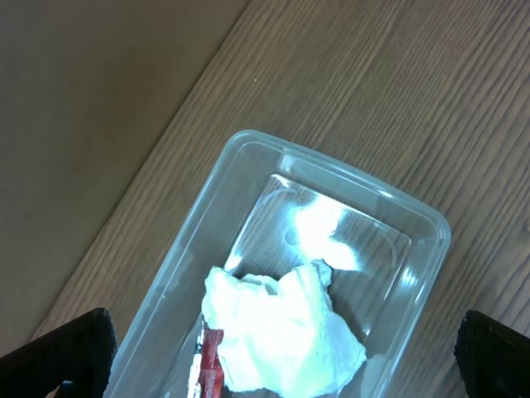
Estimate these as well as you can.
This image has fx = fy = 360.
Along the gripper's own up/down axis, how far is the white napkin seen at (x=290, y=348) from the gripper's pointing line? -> Move 7.1 inches down.
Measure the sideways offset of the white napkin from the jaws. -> 0.2 inches to the right to line up with the white napkin.
